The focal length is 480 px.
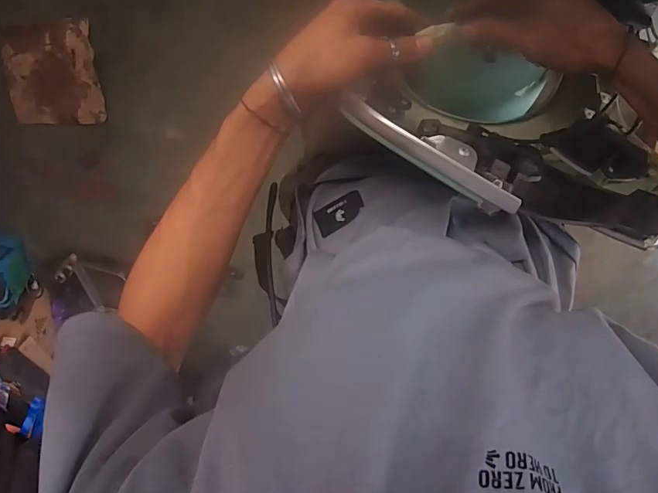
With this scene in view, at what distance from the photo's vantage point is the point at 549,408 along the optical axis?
22.4 centimetres

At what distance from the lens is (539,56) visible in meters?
0.301

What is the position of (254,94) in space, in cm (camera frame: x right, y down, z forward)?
(-5.7, -10.7, 33.0)

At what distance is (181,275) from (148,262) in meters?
0.031

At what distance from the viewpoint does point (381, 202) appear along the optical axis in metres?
0.418

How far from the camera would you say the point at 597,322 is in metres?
0.301

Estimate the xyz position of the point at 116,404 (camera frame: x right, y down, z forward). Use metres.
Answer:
(-0.131, 0.095, 0.257)

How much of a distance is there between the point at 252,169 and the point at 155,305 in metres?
0.132

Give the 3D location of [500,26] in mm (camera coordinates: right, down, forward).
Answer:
(124, -164, 311)

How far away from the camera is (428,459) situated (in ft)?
0.631

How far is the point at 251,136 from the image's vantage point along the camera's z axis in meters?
0.342

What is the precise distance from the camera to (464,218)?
1.394 ft

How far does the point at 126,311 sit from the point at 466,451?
0.944 feet

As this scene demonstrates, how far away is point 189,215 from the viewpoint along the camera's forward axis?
353 millimetres

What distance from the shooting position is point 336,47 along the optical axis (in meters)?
0.326
